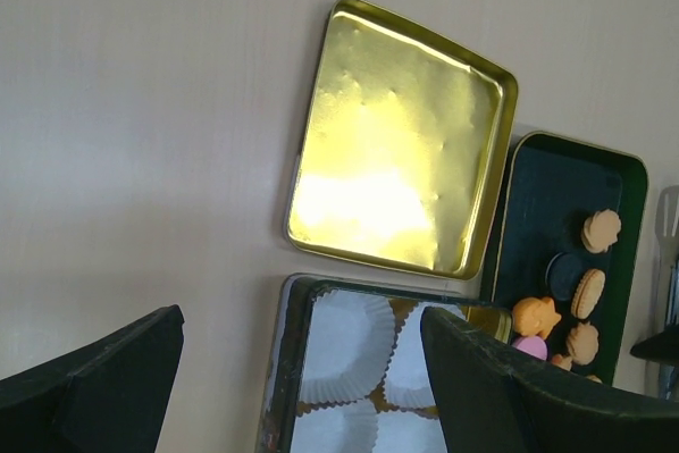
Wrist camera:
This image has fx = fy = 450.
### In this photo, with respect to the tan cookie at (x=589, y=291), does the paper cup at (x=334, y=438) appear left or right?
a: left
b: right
a

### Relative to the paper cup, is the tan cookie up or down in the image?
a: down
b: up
b

